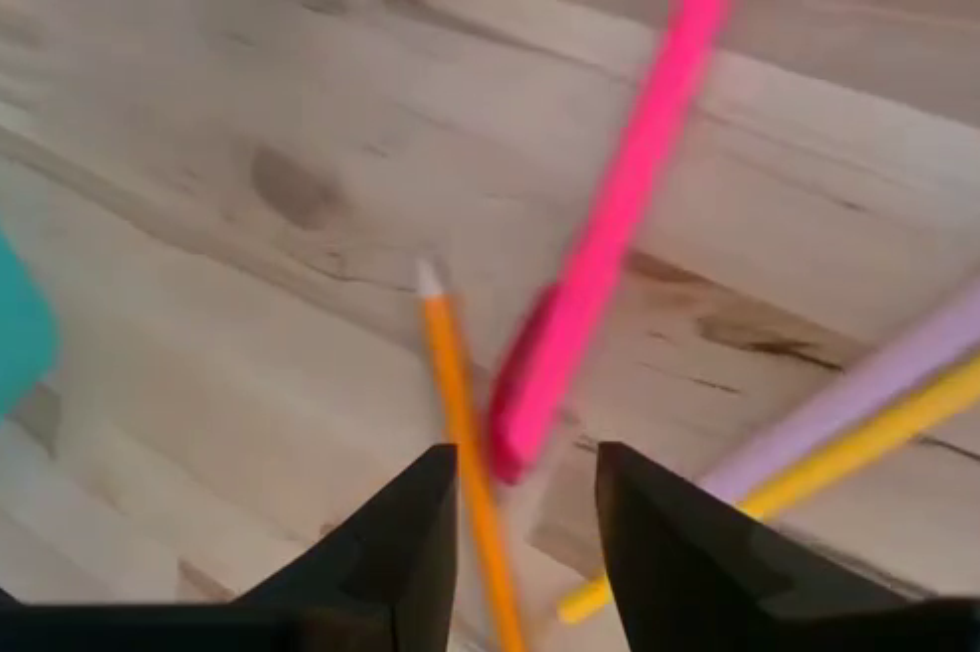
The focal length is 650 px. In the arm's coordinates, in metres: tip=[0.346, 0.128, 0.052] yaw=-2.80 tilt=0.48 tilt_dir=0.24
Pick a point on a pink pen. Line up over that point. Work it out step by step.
Pink pen: at (605, 255)
Spot straight below the gripper: (623, 370)
Error right in the image ≈ -0.006 m
Error up in the image ≈ 0.028 m
Image right, in the arm's axes = (cos(yaw), sin(yaw)) = (cos(-2.80), sin(-2.80)) = (-0.942, -0.335)
Image up, in the arm's axes = (-sin(yaw), cos(yaw)) = (0.335, -0.942)
Move = error right × image right + error up × image up = -0.006 × (-0.942, -0.335) + 0.028 × (0.335, -0.942) = (0.015, -0.024) m
New position = tip + move = (0.346, 0.128) + (0.015, -0.024) = (0.361, 0.104) m
Distance to move = √(0.015² + (-0.024)²) = 0.028 m
Already lined up (within 0.02 m)? 0.028 ≥ 0.02, so no
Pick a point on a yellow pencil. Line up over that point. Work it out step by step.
Yellow pencil: at (859, 454)
Spot straight below the gripper: (623, 370)
Error right in the image ≈ 0.052 m
Error up in the image ≈ -0.011 m
Image right, in the arm's axes = (cos(yaw), sin(yaw)) = (cos(-2.80), sin(-2.80)) = (-0.942, -0.335)
Image up, in the arm's axes = (-sin(yaw), cos(yaw)) = (0.335, -0.942)
Move = error right × image right + error up × image up = 0.052 × (-0.942, -0.335) + (-0.011) × (0.335, -0.942) = (-0.053, -0.007) m
New position = tip + move = (0.346, 0.128) + (-0.053, -0.007) = (0.293, 0.121) m
Distance to move = √((-0.053)² + (-0.007)²) = 0.053 m
Already lined up (within 0.02 m)? 0.053 ≥ 0.02, so no
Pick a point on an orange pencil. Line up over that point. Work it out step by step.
Orange pencil: at (478, 497)
Spot straight below the gripper: (623, 370)
Error right in the image ≈ -0.037 m
Error up in the image ≈ -0.044 m
Image right, in the arm's axes = (cos(yaw), sin(yaw)) = (cos(-2.80), sin(-2.80)) = (-0.942, -0.335)
Image up, in the arm's axes = (-sin(yaw), cos(yaw)) = (0.335, -0.942)
Move = error right × image right + error up × image up = -0.037 × (-0.942, -0.335) + (-0.044) × (0.335, -0.942) = (0.020, 0.054) m
New position = tip + move = (0.346, 0.128) + (0.020, 0.054) = (0.366, 0.182) m
Distance to move = √(0.020² + 0.054²) = 0.058 m
Already lined up (within 0.02 m)? 0.058 ≥ 0.02, so no
